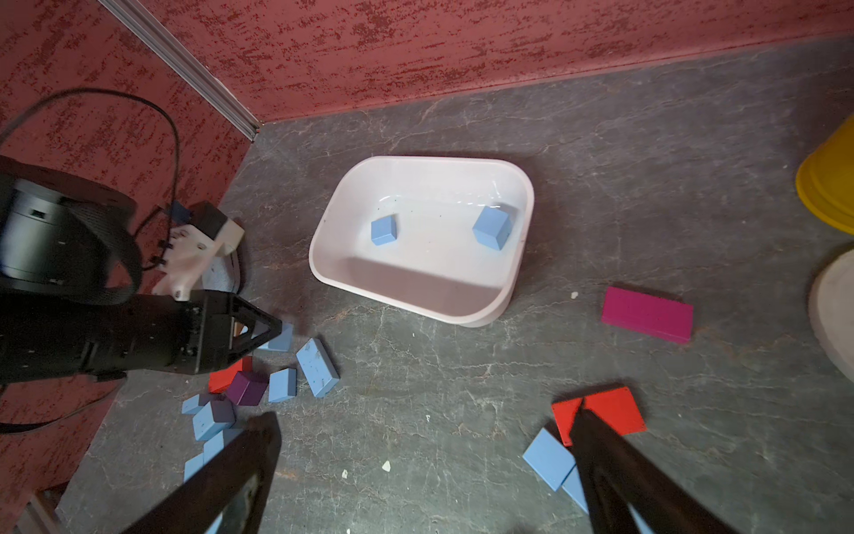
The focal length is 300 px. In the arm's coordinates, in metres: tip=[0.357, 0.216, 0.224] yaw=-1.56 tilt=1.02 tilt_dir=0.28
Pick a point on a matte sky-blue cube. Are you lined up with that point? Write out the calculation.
Matte sky-blue cube: at (547, 455)
Going straight down, the gripper lands at: (518, 437)
Gap right in the picture ~ 0.023 m
Gap up in the picture ~ -0.011 m
Picture right, in the arm's axes = (cos(yaw), sin(yaw)) = (cos(-1.56), sin(-1.56)) = (0.011, -1.000)
Picture up, in the arm's axes = (-sin(yaw), cos(yaw)) = (1.000, 0.011)
Move = gap right * picture right + gap up * picture up = 0.023 * (0.011, -1.000) + (-0.011) * (1.000, 0.011) = (-0.011, -0.023) m
Target = tip + move = (0.357, 0.216) + (-0.011, -0.023) = (0.346, 0.193) m
Length of the move = sqrt((-0.011)**2 + (-0.023)**2) = 0.025 m
Lined up (within 0.02 m)? 0.025 >= 0.02, so no
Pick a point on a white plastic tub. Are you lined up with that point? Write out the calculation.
White plastic tub: at (434, 273)
Going straight down, the gripper lands at: (518, 437)
Gap right in the picture ~ -0.072 m
Gap up in the picture ~ 0.158 m
Picture right, in the arm's axes = (cos(yaw), sin(yaw)) = (cos(-1.56), sin(-1.56)) = (0.011, -1.000)
Picture up, in the arm's axes = (-sin(yaw), cos(yaw)) = (1.000, 0.011)
Move = gap right * picture right + gap up * picture up = -0.072 * (0.011, -1.000) + 0.158 * (1.000, 0.011) = (0.157, 0.074) m
Target = tip + move = (0.357, 0.216) + (0.157, 0.074) = (0.514, 0.290) m
Length of the move = sqrt(0.157**2 + 0.074**2) = 0.174 m
Lined up (within 0.02 m)? 0.174 >= 0.02, so no
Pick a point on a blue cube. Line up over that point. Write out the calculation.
Blue cube: at (493, 225)
Going straight down, the gripper lands at: (518, 437)
Gap right in the picture ~ 0.006 m (measured in the arm's xy plane; from this camera angle, the point appears left of the landing spot)
Gap up in the picture ~ 0.183 m
Picture right, in the arm's axes = (cos(yaw), sin(yaw)) = (cos(-1.56), sin(-1.56)) = (0.011, -1.000)
Picture up, in the arm's axes = (-sin(yaw), cos(yaw)) = (1.000, 0.011)
Move = gap right * picture right + gap up * picture up = 0.006 * (0.011, -1.000) + 0.183 * (1.000, 0.011) = (0.183, -0.004) m
Target = tip + move = (0.357, 0.216) + (0.183, -0.004) = (0.540, 0.212) m
Length of the move = sqrt(0.183**2 + (-0.004)**2) = 0.183 m
Lined up to begin with (within 0.02 m)? 0.183 >= 0.02, so no
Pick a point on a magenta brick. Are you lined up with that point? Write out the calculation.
Magenta brick: at (654, 316)
Going straight down, the gripper lands at: (518, 437)
Gap right in the picture ~ 0.122 m
Gap up in the picture ~ 0.083 m
Picture right, in the arm's axes = (cos(yaw), sin(yaw)) = (cos(-1.56), sin(-1.56)) = (0.011, -1.000)
Picture up, in the arm's axes = (-sin(yaw), cos(yaw)) = (1.000, 0.011)
Move = gap right * picture right + gap up * picture up = 0.122 * (0.011, -1.000) + 0.083 * (1.000, 0.011) = (0.084, -0.121) m
Target = tip + move = (0.357, 0.216) + (0.084, -0.121) = (0.441, 0.095) m
Length of the move = sqrt(0.084**2 + (-0.121)**2) = 0.147 m
Lined up (within 0.02 m)? 0.147 >= 0.02, so no
